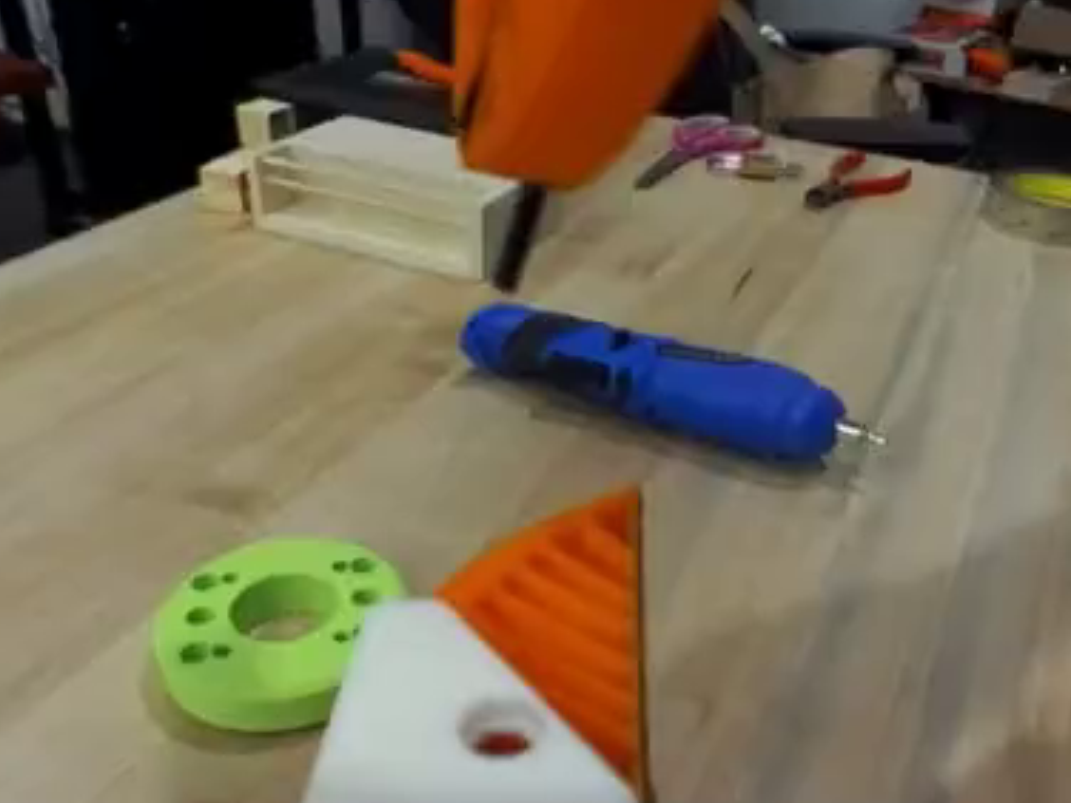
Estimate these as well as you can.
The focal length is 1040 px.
**Question:** Measure the screwdriver for me, longest side. Answer in inches.
**Answer:** 8.9 in.

**Question:** Find the distance between the round green disc and the camera. Answer in inches.
**Answer:** 15.4 in.

**Question:** Tell me the width of the screwdriver in the real world. Answer in inches.
**Answer:** 1.6 in.

